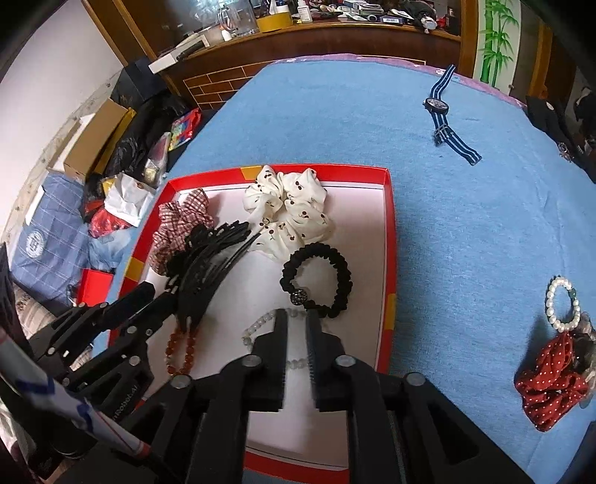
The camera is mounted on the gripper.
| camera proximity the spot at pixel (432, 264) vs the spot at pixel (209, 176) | spot at pixel (432, 264) |
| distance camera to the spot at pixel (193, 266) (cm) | 18 |
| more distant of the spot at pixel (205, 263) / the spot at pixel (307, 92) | spot at pixel (307, 92) |
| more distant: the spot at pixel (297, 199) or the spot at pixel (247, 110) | spot at pixel (247, 110) |
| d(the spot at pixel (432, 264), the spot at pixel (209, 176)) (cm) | 25 |
